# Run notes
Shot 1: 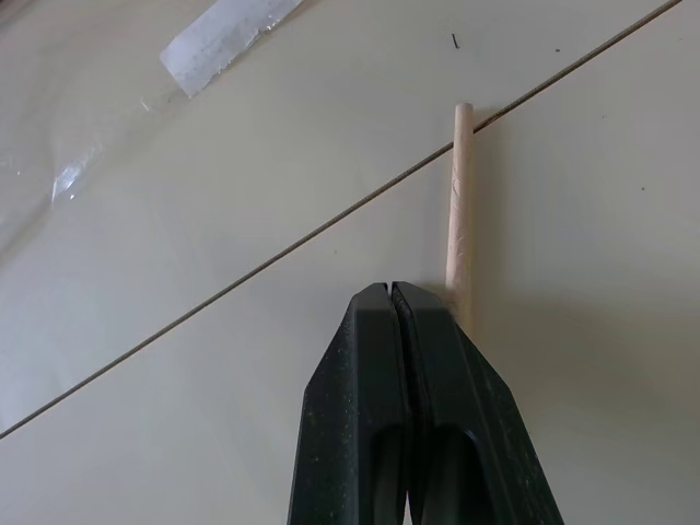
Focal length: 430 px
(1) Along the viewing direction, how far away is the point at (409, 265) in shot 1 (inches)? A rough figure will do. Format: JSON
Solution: {"answer_in": 4}
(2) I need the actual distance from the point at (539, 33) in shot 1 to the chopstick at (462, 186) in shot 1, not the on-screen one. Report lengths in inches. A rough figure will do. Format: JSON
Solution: {"answer_in": 2}
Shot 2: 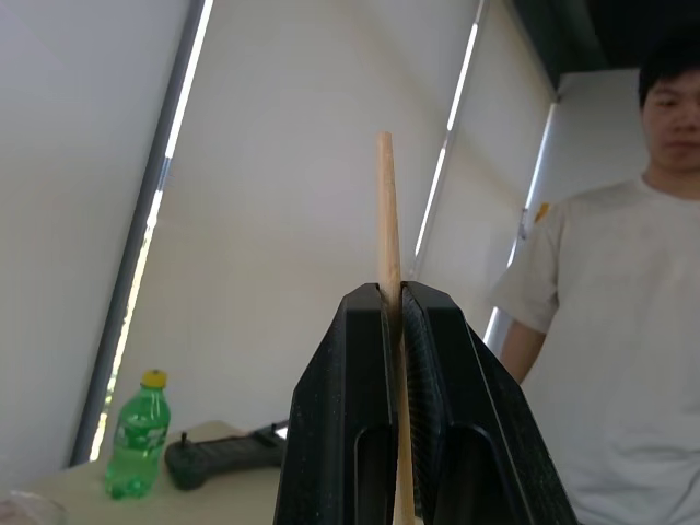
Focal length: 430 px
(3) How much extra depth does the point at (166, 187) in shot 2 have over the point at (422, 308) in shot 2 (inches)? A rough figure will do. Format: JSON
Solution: {"answer_in": 33}
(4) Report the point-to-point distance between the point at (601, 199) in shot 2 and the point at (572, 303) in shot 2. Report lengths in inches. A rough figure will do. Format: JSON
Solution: {"answer_in": 9}
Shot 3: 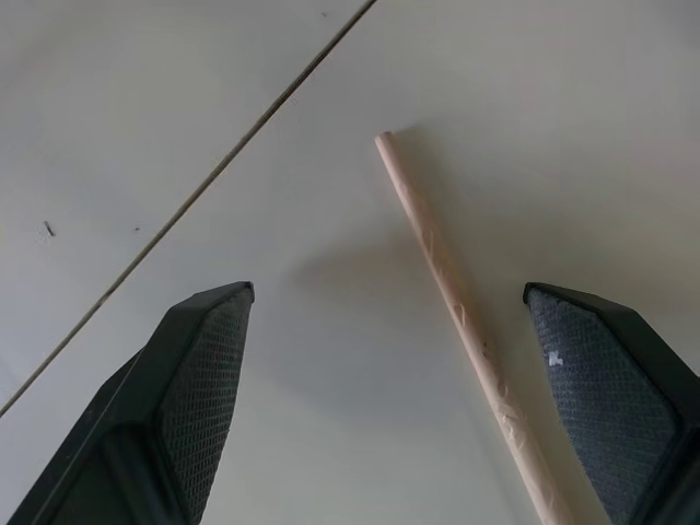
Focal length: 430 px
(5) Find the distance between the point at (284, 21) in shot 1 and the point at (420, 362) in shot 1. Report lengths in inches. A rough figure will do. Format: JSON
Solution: {"answer_in": 5}
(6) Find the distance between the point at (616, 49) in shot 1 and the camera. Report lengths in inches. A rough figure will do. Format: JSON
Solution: {"answer_in": 4}
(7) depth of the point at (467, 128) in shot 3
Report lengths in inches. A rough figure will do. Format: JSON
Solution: {"answer_in": 4}
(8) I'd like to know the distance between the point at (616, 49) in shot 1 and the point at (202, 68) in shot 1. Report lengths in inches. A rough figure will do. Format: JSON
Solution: {"answer_in": 5}
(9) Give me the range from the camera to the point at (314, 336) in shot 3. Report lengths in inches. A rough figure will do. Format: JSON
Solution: {"answer_in": 4}
